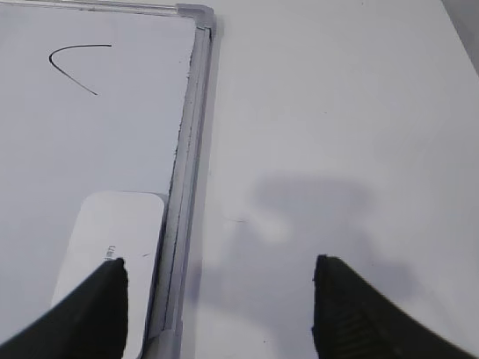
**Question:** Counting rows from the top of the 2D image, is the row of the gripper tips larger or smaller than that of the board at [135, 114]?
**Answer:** larger

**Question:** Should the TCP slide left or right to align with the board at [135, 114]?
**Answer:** left

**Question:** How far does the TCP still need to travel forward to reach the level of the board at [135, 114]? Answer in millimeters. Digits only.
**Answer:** 326

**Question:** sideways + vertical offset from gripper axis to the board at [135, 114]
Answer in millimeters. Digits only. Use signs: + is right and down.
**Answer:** [-77, 32]

